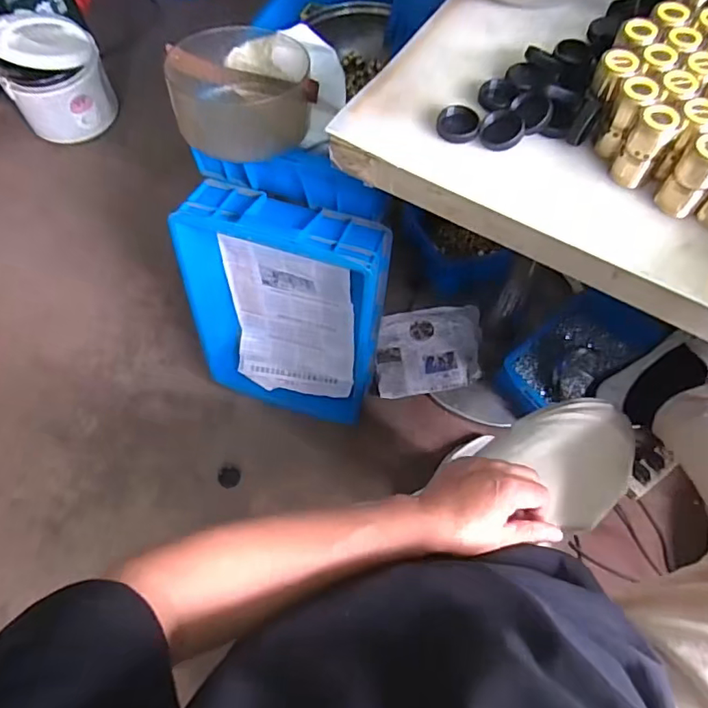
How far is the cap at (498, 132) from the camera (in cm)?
56.5
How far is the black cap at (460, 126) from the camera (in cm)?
57.8
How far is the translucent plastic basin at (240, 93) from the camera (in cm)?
82.3
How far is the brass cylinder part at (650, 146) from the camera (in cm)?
52.4
